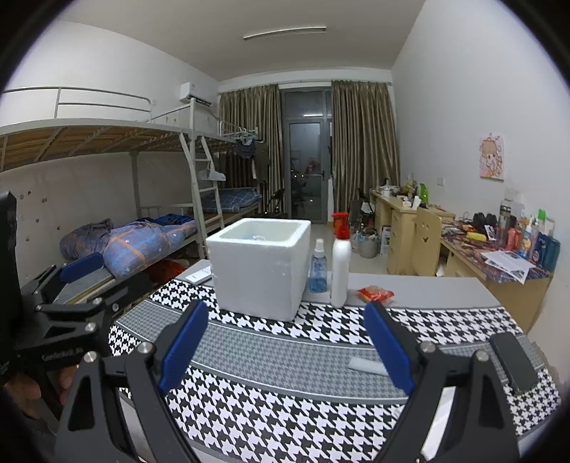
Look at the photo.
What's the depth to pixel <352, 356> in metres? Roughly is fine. 0.3m
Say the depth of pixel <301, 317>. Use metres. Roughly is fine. 0.4m
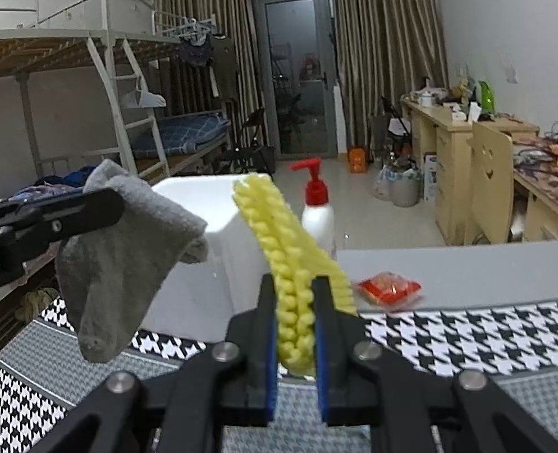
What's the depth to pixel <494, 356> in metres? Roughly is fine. 0.3m
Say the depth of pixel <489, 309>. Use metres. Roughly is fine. 0.4m
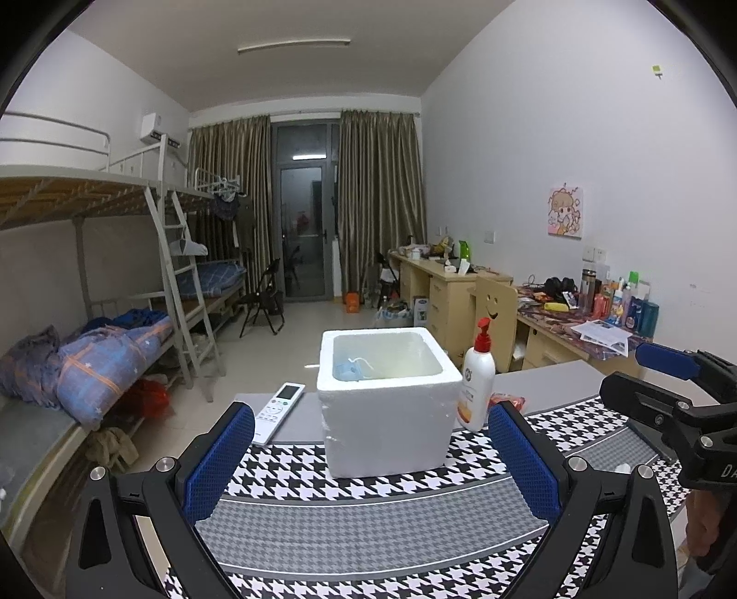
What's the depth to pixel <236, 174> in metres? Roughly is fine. 3.2m
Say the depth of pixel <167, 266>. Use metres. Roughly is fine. 1.4m
